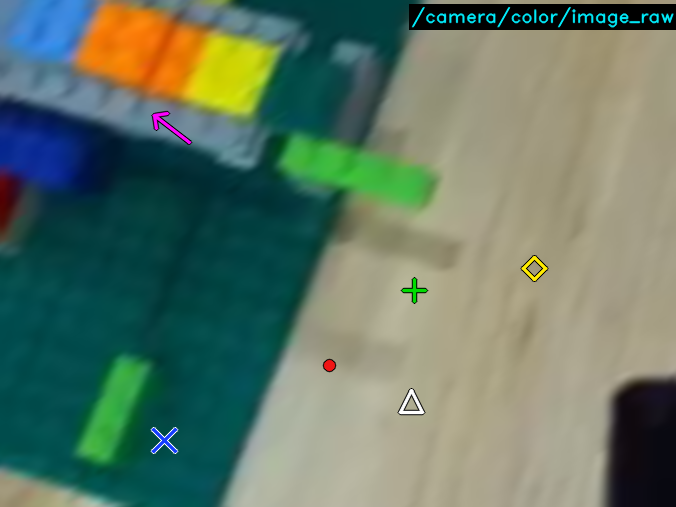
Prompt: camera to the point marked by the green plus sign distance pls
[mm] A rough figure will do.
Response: About 289 millimetres.

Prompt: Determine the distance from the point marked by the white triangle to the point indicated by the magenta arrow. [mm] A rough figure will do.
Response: About 86 millimetres.

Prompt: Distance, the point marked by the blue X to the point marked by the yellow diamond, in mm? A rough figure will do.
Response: About 95 millimetres.

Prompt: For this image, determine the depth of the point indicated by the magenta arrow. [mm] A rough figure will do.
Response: About 257 millimetres.

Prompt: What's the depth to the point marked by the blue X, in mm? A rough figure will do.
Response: About 290 millimetres.

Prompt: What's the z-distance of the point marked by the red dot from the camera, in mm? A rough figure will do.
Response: About 289 millimetres.

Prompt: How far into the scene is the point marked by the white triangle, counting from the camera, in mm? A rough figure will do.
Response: About 280 millimetres.

